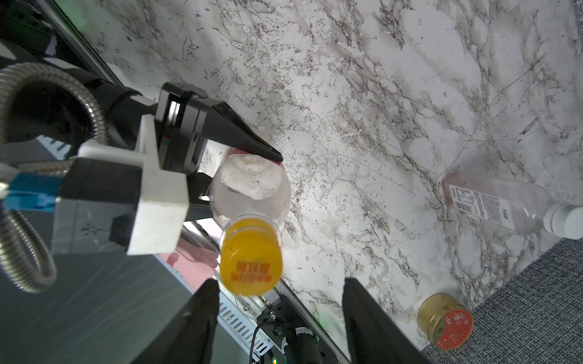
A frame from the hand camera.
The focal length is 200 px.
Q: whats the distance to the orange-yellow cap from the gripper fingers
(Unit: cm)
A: 2.2
